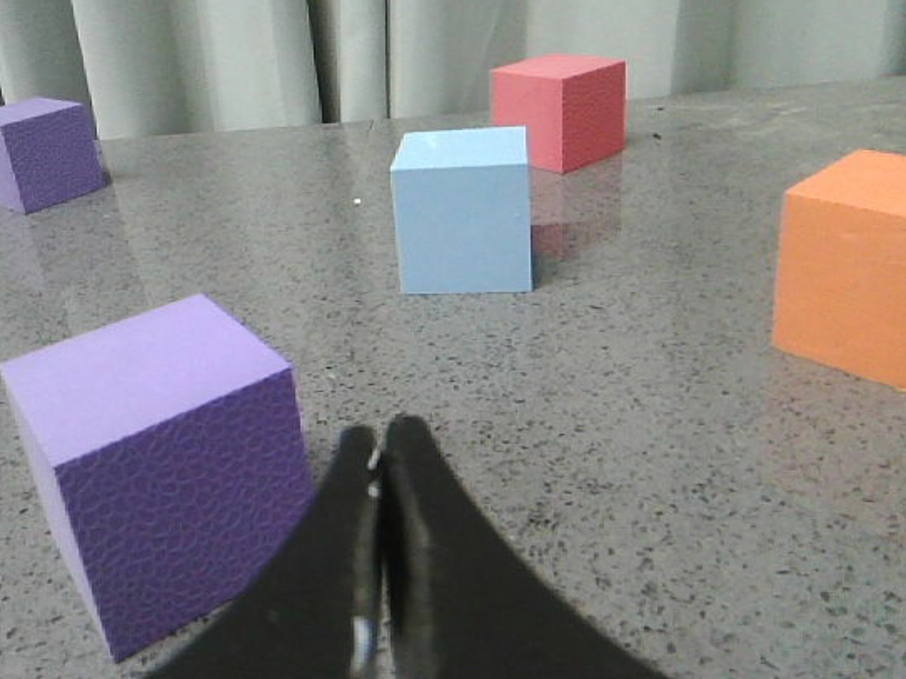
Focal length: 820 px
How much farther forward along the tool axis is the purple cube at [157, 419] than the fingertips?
Looks like 7.2 centimeters.
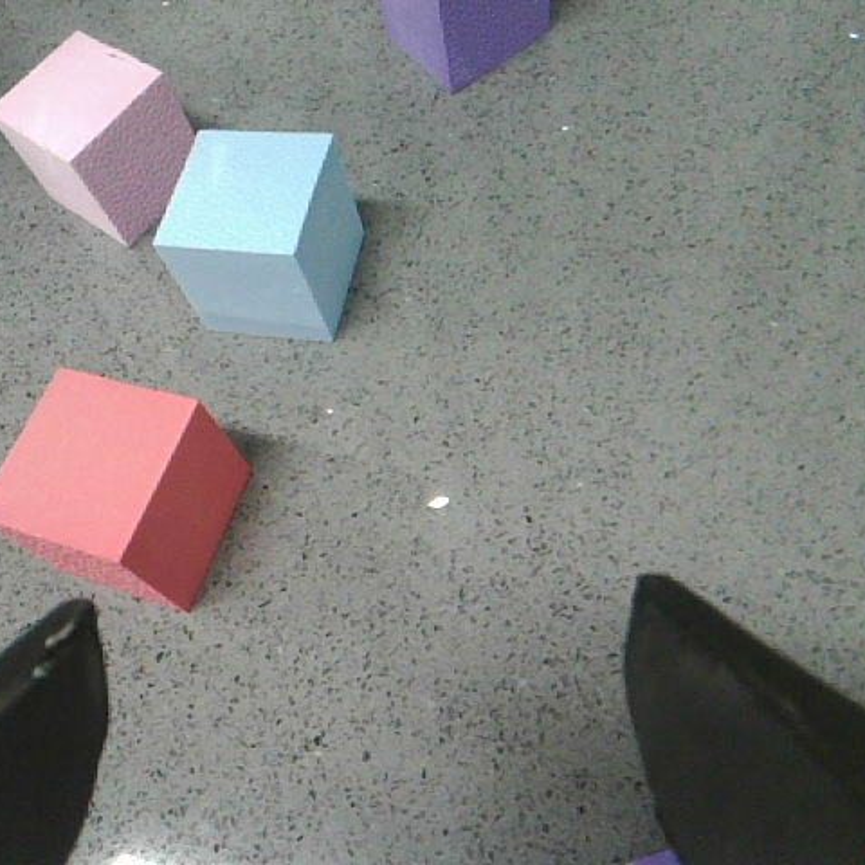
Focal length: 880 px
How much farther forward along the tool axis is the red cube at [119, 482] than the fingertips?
Looks like 17.3 centimeters.
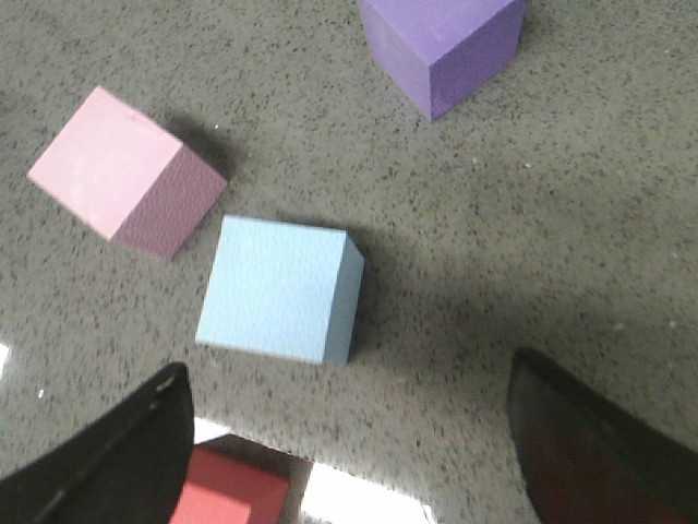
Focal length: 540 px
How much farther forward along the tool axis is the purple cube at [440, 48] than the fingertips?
Looks like 17.3 centimeters.
